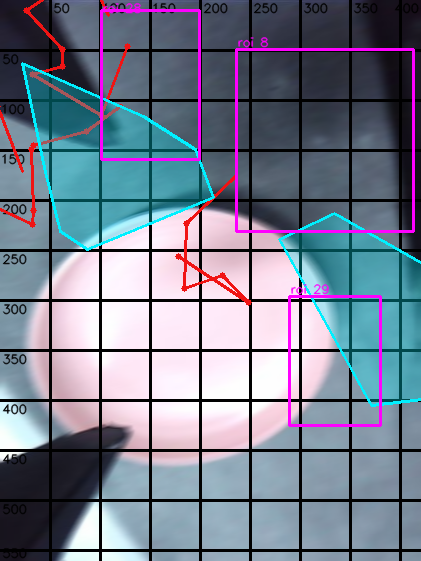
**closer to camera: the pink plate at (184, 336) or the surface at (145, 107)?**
The surface at (145, 107).

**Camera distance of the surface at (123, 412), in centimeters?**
Roughly 30.0 centimeters.

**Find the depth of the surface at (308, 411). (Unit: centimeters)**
Roughly 34.8 centimeters.

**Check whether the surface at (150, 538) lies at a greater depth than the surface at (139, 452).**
Yes.

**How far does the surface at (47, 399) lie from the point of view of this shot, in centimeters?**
Roughly 26.6 centimeters.

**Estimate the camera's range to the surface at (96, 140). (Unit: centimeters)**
Roughly 11.9 centimeters.

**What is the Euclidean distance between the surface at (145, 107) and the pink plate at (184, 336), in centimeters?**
Roughly 15.3 centimeters.

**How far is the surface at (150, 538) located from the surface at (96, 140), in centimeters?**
Roughly 38.6 centimeters.

